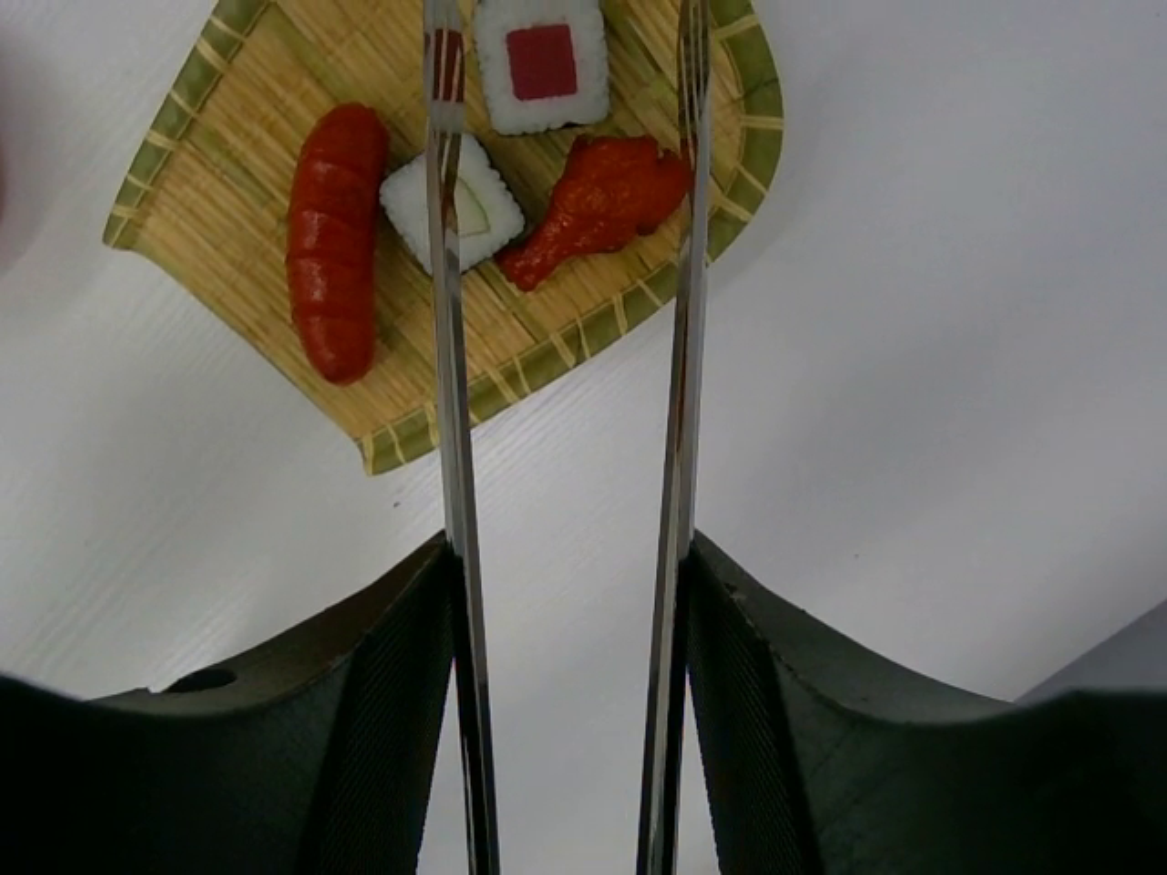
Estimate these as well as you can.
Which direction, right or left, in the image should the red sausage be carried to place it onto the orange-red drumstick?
right
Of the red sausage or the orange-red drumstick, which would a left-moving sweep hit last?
the red sausage
